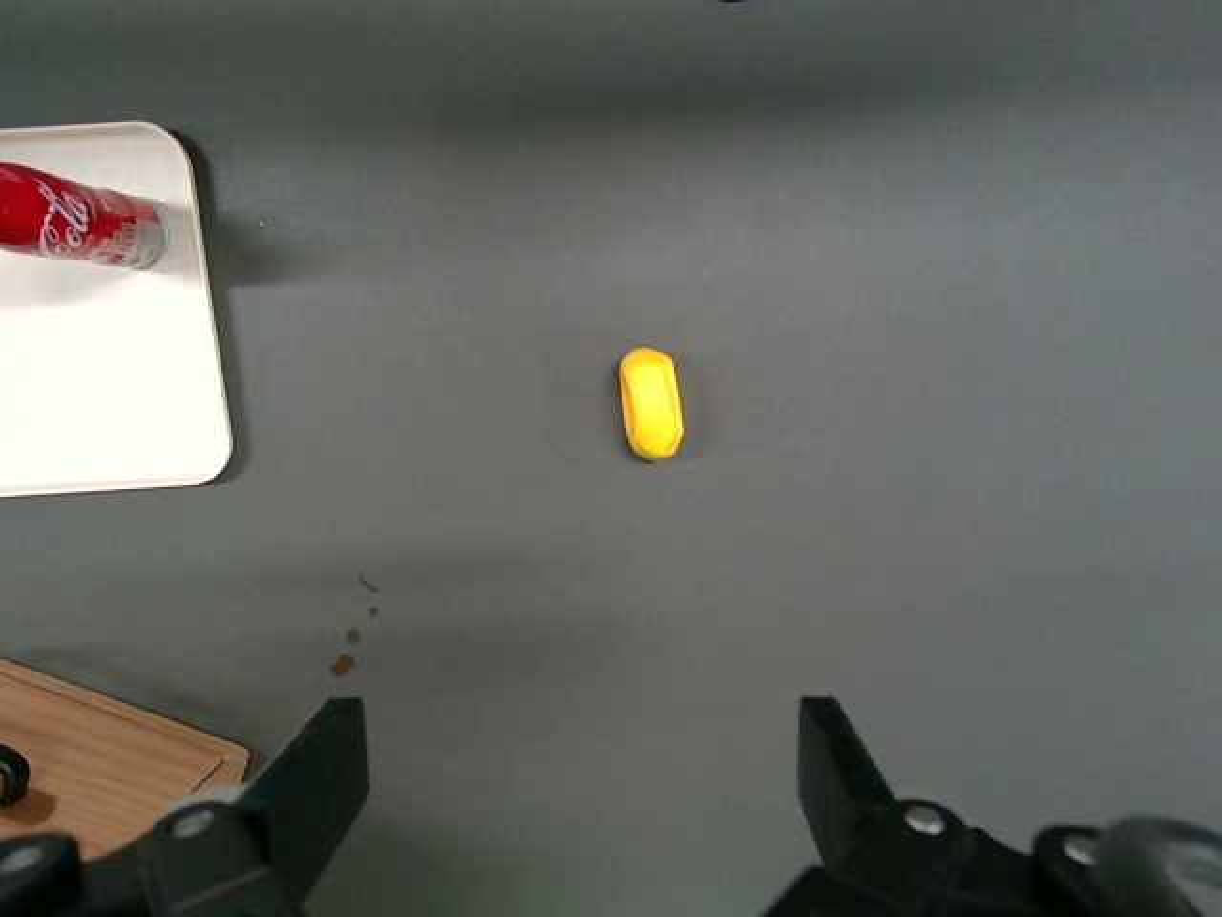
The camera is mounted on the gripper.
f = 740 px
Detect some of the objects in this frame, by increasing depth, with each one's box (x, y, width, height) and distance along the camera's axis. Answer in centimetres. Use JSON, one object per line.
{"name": "red soda can", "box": [0, 162, 168, 107], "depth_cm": 43.2}
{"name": "yellow plastic object", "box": [619, 348, 65, 112], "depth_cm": 52.1}
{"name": "wooden cutting board", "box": [0, 659, 248, 201], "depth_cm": 53.1}
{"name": "white tray", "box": [0, 122, 231, 375], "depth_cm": 56.0}

